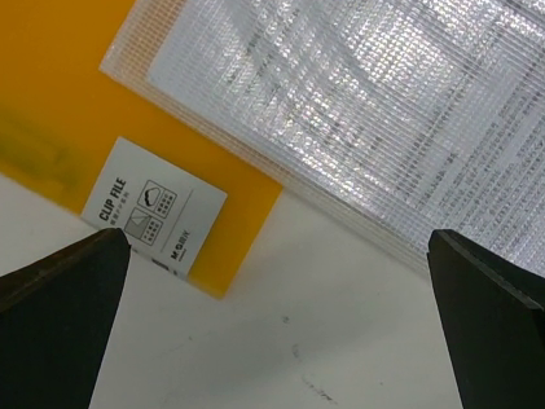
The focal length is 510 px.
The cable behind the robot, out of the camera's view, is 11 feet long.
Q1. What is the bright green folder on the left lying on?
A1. The folder on the left is actually yellow-orange, not green, and it lies on a white surface.

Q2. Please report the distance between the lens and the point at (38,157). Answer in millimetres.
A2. 303 millimetres

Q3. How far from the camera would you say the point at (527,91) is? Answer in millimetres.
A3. 254 millimetres

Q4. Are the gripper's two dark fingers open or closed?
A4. The gripper is open, with a wide gap between its fingers.

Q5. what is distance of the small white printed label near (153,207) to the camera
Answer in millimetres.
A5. 291 millimetres

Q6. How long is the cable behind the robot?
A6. 11 feet

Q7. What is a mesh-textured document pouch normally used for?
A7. It is normally used to hold and protect loose papers.

